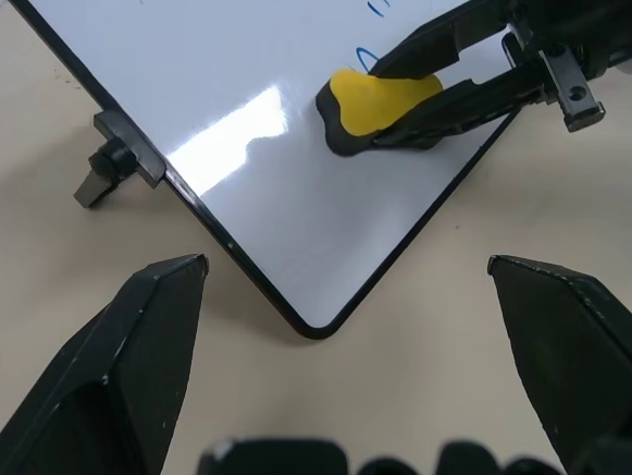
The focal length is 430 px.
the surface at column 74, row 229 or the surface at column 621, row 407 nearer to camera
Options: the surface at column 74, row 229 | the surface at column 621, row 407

the surface at column 621, row 407

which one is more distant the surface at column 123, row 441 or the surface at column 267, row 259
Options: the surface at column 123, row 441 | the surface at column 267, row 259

the surface at column 267, row 259

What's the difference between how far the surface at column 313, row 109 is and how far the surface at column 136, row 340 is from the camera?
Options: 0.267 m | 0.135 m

0.135 m

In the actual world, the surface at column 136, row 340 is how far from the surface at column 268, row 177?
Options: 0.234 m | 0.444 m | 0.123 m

0.123 m

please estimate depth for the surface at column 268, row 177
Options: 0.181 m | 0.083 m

0.181 m

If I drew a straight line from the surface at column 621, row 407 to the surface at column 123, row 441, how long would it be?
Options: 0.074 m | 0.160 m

0.074 m

